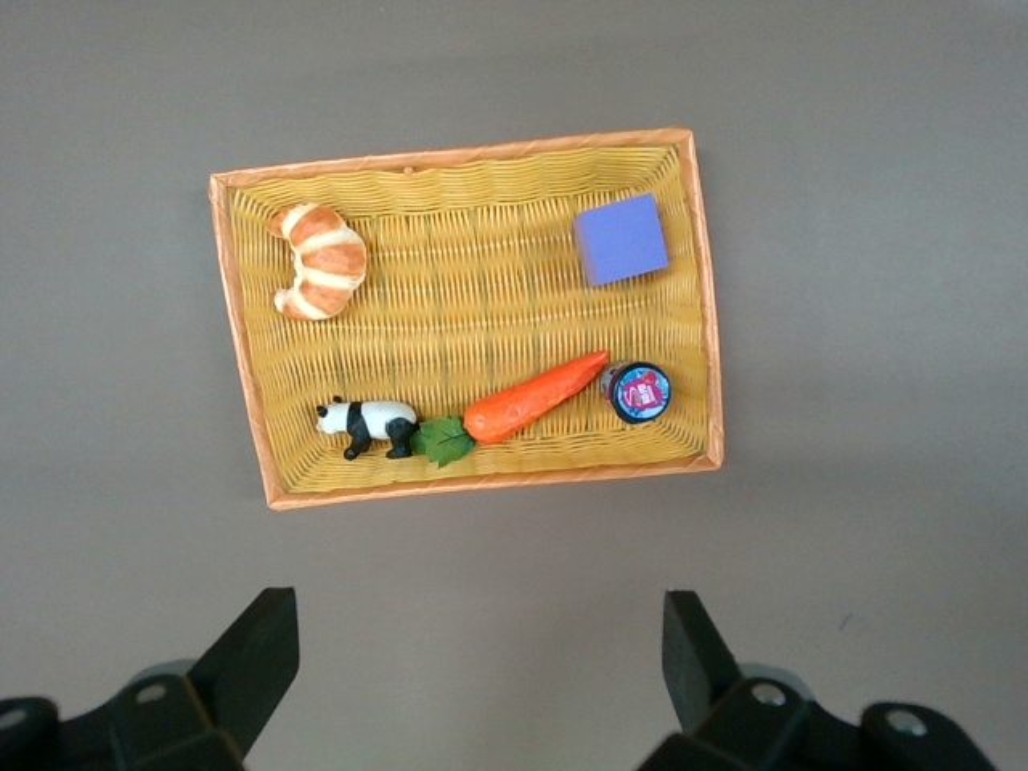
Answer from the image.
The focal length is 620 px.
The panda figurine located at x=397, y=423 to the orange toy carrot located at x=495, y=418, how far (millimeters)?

Approximately 87 mm.

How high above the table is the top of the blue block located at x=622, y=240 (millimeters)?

Approximately 70 mm.

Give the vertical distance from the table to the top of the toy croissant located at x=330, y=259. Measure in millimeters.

Approximately 53 mm.

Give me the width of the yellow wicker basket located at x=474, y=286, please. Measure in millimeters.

Approximately 278 mm.

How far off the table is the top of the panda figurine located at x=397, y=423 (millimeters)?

Approximately 37 mm.

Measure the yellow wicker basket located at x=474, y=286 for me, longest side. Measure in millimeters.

Approximately 394 mm.

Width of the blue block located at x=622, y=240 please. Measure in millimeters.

Approximately 67 mm.

